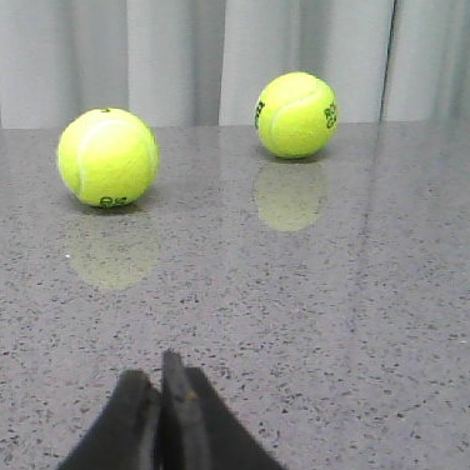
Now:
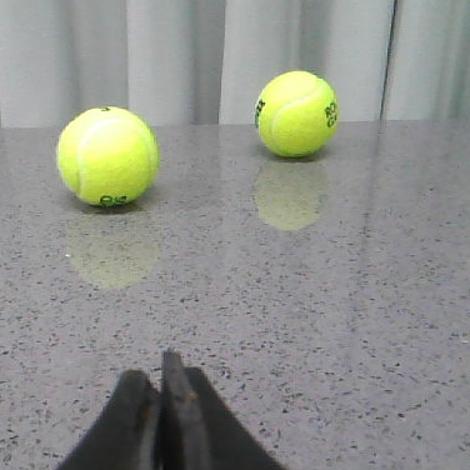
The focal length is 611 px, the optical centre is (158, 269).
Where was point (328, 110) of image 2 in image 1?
[327, 111]
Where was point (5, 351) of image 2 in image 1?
[6, 352]
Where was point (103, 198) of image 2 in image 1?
[103, 199]
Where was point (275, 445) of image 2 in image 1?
[274, 445]
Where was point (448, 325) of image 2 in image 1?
[446, 326]
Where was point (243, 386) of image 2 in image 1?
[242, 387]
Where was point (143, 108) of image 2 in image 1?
[143, 109]
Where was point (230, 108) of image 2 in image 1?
[230, 109]
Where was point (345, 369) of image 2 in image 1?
[344, 369]
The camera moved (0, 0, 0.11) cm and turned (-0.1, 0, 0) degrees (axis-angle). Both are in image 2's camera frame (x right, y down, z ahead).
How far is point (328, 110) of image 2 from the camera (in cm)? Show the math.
In image 1: (327, 111)
Lens distortion: small
Corrected for the turn = (327, 111) rotated by (0.1, 0, 0) degrees = (327, 110)
Shift in x = 327 − 328 = -1 px, too small to triangulate
Depth by eye ≈ 49.3 cm
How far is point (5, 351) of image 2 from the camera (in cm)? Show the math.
In image 1: (6, 352)
Lens distortion: small
Corrected for the turn = (6, 352) rotated by (0.1, 0, 0) degrees = (6, 351)
Shift in x = 6 − 5 = 1 px, too small to triangulate
Depth by eye ≈ 27.5 cm
